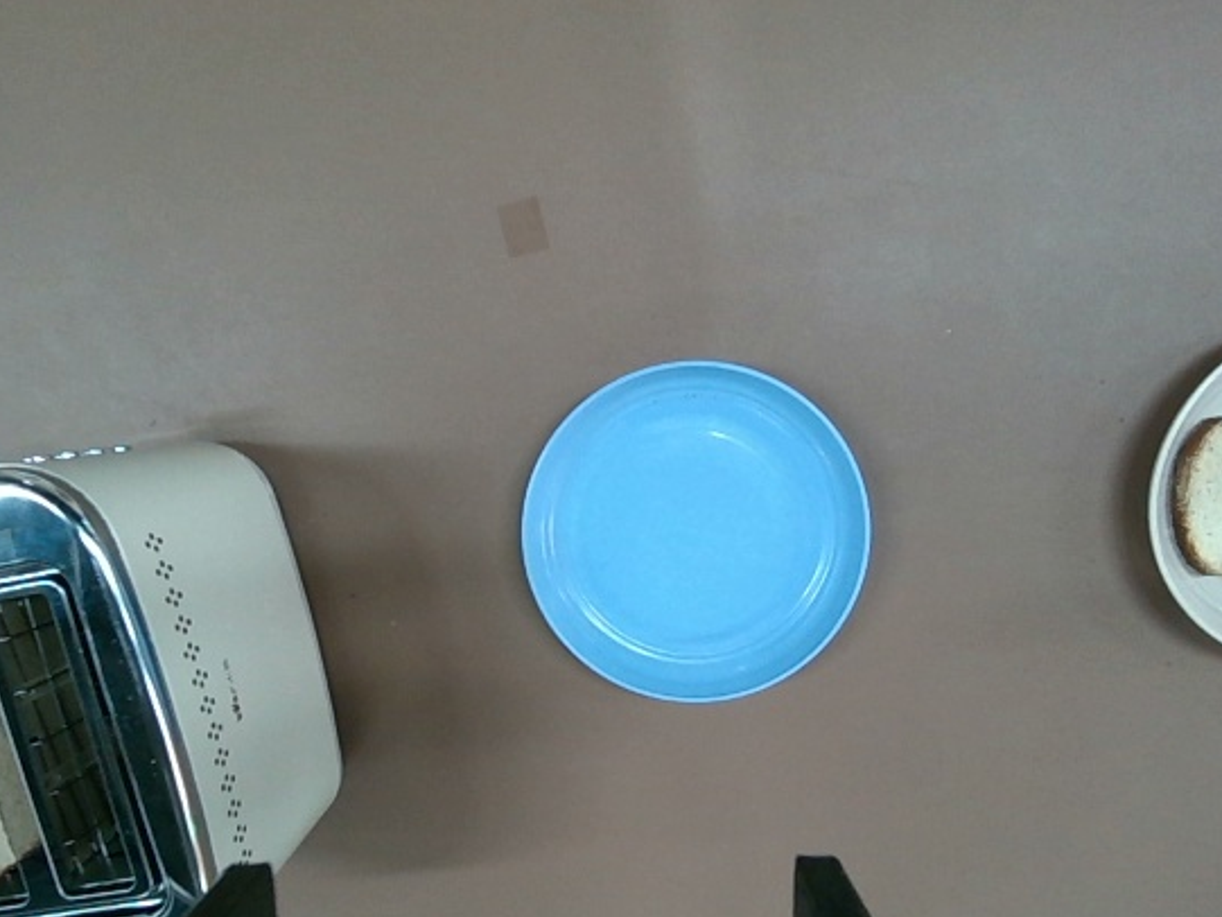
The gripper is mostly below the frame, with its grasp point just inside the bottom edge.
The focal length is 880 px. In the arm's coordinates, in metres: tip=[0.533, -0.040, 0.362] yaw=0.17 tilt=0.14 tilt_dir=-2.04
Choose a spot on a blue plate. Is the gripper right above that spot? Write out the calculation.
Blue plate: pixel (696, 536)
Going straight down, the gripper lands at: (629, 531)
Gap right in the picture ≈ 0.039 m
Gap up in the picture ≈ -0.004 m
Picture right, in the arm's axes = (cos(yaw), sin(yaw)) = (cos(0.17), sin(0.17)) = (0.986, 0.169)
Picture up, in the arm's axes = (-sin(yaw), cos(yaw)) = (-0.169, 0.986)
Move = gap right × picture right + gap up × picture up = 0.039 × (0.986, 0.169) + (-0.004) × (-0.169, 0.986) = (0.039, 0.003) m
Goal = tip + move = (0.533, -0.040) + (0.039, 0.003) = (0.572, -0.037) m
Length of the move = √(0.039² + 0.003²) = 0.039 m
Lined up (within 0.02 m)? 0.039 ≥ 0.02, so no
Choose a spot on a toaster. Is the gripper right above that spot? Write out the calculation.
Toaster: pixel (120, 588)
Going straight down, the gripper lands at: (629, 531)
Gap right in the picture ≈ -0.207 m
Gap up in the picture ≈ 0.008 m, ignoring height (the point only appears below the landing spot because of the viewpoint)
Picture right, in the arm's axes = (cos(yaw), sin(yaw)) = (cos(0.17), sin(0.17)) = (0.986, 0.169)
Picture up, in the arm's axes = (-sin(yaw), cos(yaw)) = (-0.169, 0.986)
Move = gap right × picture right + gap up × picture up = -0.207 × (0.986, 0.169) + 0.008 × (-0.169, 0.986) = (-0.205, -0.027) m
Goal = tip + move = (0.533, -0.040) + (-0.205, -0.027) = (0.328, -0.067) m
Length of the move = √((-0.205)² + (-0.027)²) = 0.207 m
Lined up (within 0.02 m)? 0.207 ≥ 0.02, so no
